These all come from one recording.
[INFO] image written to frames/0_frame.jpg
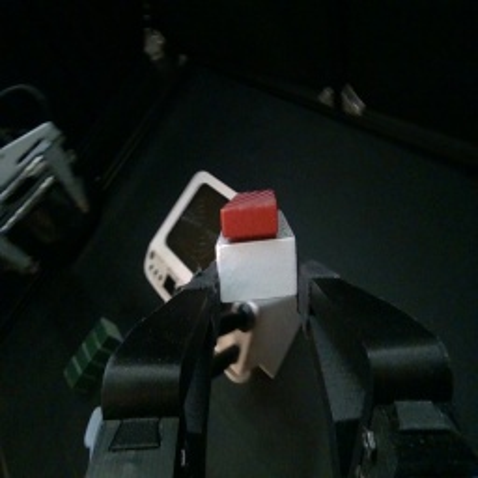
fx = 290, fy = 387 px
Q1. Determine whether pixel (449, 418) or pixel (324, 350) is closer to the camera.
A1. pixel (449, 418)

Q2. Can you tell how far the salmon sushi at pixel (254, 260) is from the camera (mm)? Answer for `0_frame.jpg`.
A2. approx. 129 mm

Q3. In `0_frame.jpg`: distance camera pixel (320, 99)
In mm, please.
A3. approx. 527 mm

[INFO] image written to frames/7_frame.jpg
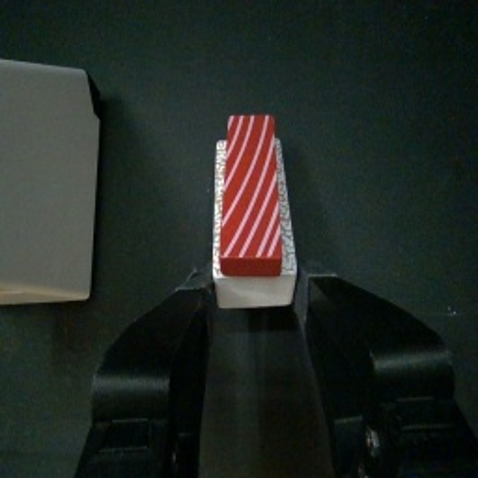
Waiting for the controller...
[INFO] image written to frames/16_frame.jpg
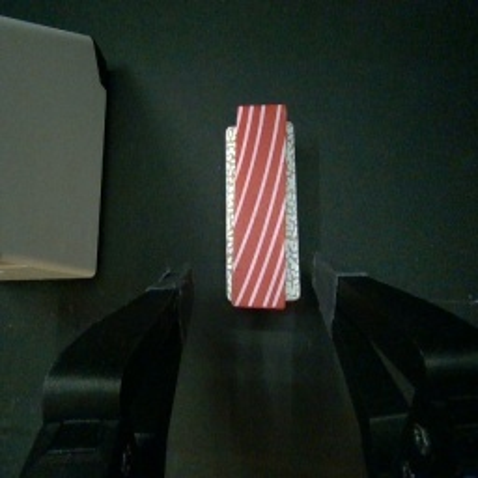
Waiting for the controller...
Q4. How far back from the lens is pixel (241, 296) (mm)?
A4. approx. 128 mm

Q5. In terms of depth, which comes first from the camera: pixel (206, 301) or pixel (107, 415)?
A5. pixel (107, 415)

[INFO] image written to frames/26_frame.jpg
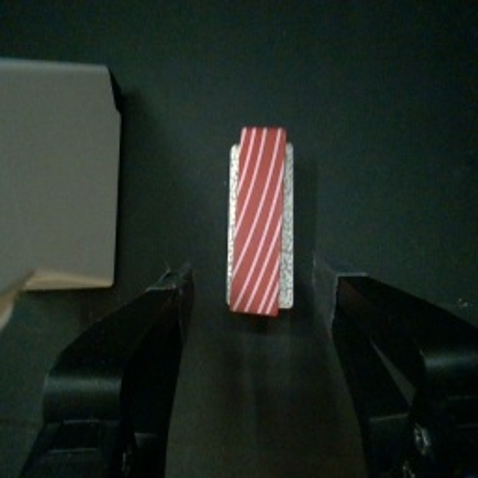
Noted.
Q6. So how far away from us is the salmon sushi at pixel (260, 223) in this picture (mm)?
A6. approx. 144 mm

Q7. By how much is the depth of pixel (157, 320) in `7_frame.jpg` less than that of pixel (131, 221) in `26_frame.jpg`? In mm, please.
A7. 98 mm

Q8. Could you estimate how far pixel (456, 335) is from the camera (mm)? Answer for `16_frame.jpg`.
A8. approx. 75 mm

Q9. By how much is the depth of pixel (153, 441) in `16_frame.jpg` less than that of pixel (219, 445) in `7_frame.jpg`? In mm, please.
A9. 53 mm

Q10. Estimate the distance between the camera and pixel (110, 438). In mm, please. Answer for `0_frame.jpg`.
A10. approx. 68 mm

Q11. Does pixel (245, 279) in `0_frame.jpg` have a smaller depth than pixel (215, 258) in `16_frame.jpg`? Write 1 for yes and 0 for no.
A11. 1

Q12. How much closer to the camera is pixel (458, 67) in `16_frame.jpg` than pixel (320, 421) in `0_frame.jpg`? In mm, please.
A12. 192 mm

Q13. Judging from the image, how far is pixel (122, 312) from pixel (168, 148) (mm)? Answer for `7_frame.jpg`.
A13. approx. 79 mm

